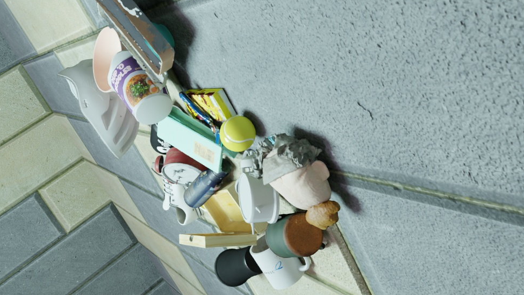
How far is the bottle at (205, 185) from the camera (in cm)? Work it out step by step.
Edge pixels: (186, 204), (230, 160)
Real size across the view ≈ 14.3 cm
Size in pixels = sqrt((230 - 186)^2 + (204 - 160)^2) = 62 px
Focal length ≈ 490 px
Depth = focal length * real size / size in pixels = 490 * 14.3 / 62 = 113.0 cm
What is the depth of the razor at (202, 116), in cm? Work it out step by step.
Edge pixels: (180, 91), (221, 144)
Real size across the view ≈ 13.2 cm
Size in pixels = sqrt((221 - 180)^2 + (144 - 91)^2) = 67 px
Depth = focal length * real size / size in pixels = 490 * 13.2 / 67 = 96.5 cm
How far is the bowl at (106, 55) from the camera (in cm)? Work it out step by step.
Edge pixels: (114, 29), (98, 88)
Real size across the view ≈ 14.1 cm
Size in pixels = sqrt((114 - 98)^2 + (88 - 29)^2) = 61 px
Depth = focal length * real size / size in pixels = 490 * 14.1 / 61 = 113.3 cm
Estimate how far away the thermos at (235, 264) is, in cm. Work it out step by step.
Edge pixels: (216, 275), (253, 258)
Real size across the view ≈ 11.0 cm
Size in pixels = sqrt((253 - 216)^2 + (275 - 258)^2) = 41 px
Depth = focal length * real size / size in pixels = 490 * 11.0 / 41 = 131.5 cm
